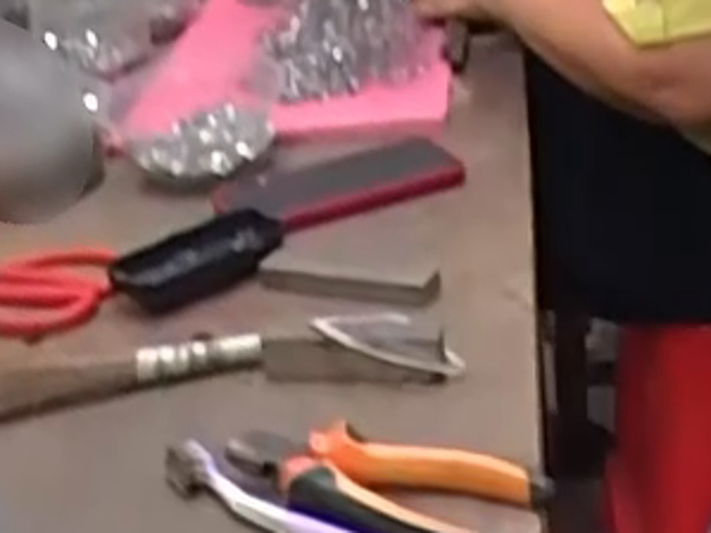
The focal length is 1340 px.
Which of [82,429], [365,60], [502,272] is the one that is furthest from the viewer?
[365,60]

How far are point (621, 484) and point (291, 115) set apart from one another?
0.549 m

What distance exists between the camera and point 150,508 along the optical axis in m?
0.633

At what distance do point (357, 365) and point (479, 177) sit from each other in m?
0.291

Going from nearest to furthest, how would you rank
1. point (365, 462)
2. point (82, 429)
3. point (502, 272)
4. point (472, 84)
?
point (365, 462) → point (82, 429) → point (502, 272) → point (472, 84)

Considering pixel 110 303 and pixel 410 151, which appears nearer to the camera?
pixel 110 303

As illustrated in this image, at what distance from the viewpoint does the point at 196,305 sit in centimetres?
79.6

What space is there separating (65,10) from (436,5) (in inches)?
14.51

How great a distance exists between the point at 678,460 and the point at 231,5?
64.2 centimetres

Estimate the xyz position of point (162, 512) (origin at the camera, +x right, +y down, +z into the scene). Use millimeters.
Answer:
(-89, 114, 629)

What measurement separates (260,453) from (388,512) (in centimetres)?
8.2

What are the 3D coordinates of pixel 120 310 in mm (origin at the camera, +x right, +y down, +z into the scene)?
(-141, 26, 805)

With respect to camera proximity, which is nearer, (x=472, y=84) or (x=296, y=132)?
(x=296, y=132)

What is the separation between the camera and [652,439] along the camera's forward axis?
1298 mm

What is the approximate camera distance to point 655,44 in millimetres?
1053

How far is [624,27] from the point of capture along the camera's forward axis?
1.055 meters

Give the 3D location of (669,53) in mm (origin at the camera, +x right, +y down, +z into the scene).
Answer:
(248, -168, 1059)

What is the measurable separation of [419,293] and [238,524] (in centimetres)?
22.1

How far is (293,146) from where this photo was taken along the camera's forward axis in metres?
1.004

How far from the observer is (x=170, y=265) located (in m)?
0.841

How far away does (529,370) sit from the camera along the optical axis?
2.348 feet

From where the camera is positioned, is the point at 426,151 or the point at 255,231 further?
the point at 426,151

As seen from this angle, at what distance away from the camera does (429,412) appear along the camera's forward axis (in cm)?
70.0
